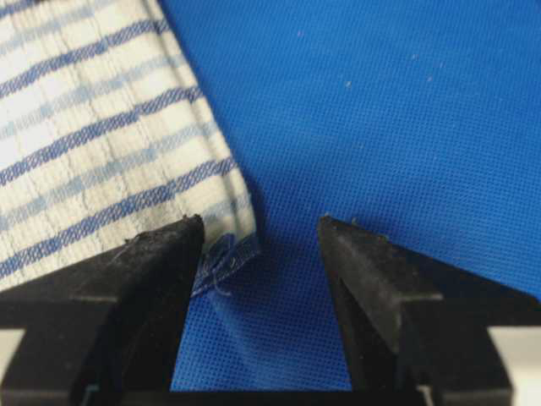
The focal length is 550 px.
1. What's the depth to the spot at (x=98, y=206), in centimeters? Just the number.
18.1
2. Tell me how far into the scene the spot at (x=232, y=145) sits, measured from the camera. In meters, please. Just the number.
0.187
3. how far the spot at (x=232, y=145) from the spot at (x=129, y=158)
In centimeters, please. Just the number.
3.5
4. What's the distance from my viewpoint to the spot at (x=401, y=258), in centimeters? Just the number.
11.2
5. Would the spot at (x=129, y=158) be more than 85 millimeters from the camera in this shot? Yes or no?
yes
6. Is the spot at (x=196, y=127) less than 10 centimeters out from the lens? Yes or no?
no
